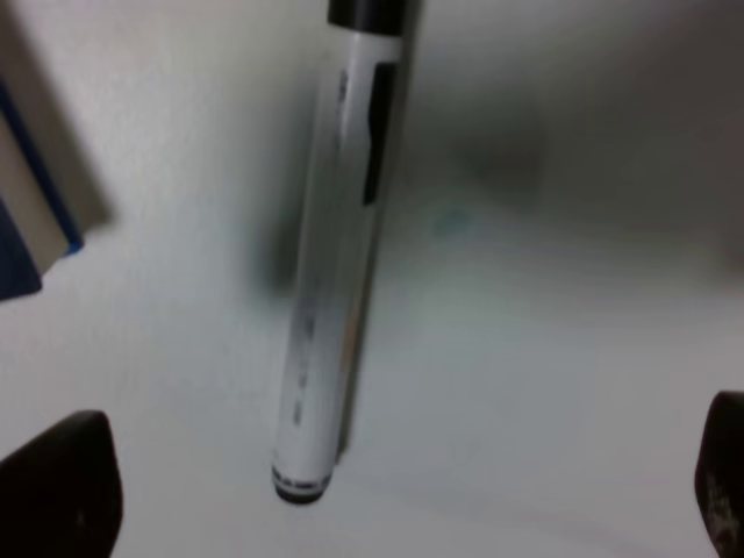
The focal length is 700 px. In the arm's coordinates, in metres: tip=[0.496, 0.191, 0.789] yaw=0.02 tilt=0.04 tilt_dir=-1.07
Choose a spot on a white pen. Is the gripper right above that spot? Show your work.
White pen: pixel (365, 28)
Going straight down, the gripper lands at: (388, 328)
Error right in the image ≈ -0.005 m
Error up in the image ≈ 0.068 m
Image right, in the arm's axes = (cos(yaw), sin(yaw)) = (cos(0.02), sin(0.02)) = (1.000, 0.020)
Image up, in the arm's axes = (-sin(yaw), cos(yaw)) = (-0.020, 1.000)
Move = error right * image right + error up * image up = -0.005 * (1.000, 0.020) + 0.068 * (-0.020, 1.000) = (-0.006, 0.068) m
Goal = tip + move = (0.496, 0.191) + (-0.006, 0.068) = (0.490, 0.259) m
Length of the move = sqrt((-0.006)^2 + 0.068^2) = 0.068 m
Lined up (within 0.02 m)? 0.068 >= 0.02, so no
